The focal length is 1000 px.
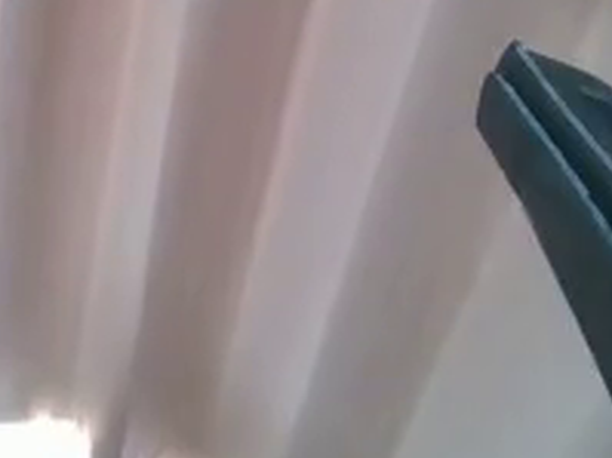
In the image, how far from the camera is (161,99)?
2.773 ft

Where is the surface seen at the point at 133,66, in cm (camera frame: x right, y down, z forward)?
(-14.4, -13.7, 84.1)

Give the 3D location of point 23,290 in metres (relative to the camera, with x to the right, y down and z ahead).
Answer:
(-0.287, 0.066, 1.009)

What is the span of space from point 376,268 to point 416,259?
37 mm

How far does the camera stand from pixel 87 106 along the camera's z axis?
87.3 cm

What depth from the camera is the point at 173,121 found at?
845 millimetres

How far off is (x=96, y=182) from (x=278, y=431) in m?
0.311

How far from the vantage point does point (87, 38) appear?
2.738 ft

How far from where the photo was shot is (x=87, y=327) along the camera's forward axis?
1030 mm

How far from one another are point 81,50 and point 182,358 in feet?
1.070

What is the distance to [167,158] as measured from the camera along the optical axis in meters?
0.863

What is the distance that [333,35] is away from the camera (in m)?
0.790

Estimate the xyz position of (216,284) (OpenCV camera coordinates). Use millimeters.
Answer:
(-83, 51, 940)

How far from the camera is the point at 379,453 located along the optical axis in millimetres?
1005

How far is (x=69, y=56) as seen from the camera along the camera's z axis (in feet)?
2.767

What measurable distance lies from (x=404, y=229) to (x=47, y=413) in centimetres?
50.0
